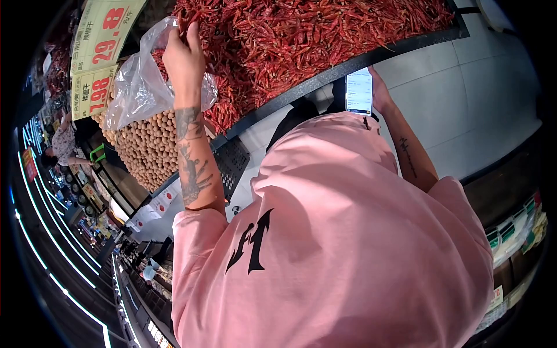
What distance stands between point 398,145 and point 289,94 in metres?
0.287

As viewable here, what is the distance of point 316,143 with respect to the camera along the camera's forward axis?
12.03 inches

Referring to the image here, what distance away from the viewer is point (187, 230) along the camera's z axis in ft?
0.828

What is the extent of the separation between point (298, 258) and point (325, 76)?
35.2 cm

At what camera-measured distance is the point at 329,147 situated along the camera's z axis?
0.286 meters

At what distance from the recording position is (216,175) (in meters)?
0.319

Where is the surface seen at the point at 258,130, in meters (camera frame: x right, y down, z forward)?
(-0.217, -0.363, 1.553)

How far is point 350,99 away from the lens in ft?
1.442

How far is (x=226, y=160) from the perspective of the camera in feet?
4.247

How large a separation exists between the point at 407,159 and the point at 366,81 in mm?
233

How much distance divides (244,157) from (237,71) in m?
1.171

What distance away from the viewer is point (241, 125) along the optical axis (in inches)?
18.57

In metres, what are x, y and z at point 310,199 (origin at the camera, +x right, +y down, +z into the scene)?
(0.035, 0.036, 0.224)

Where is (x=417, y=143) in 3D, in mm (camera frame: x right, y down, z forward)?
(305, -63, 316)

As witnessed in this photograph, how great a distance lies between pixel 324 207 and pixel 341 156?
9.7cm

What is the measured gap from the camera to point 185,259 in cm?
22.3

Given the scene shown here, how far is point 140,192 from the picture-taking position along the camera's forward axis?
1896 millimetres

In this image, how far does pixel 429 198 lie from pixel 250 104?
1.407 feet
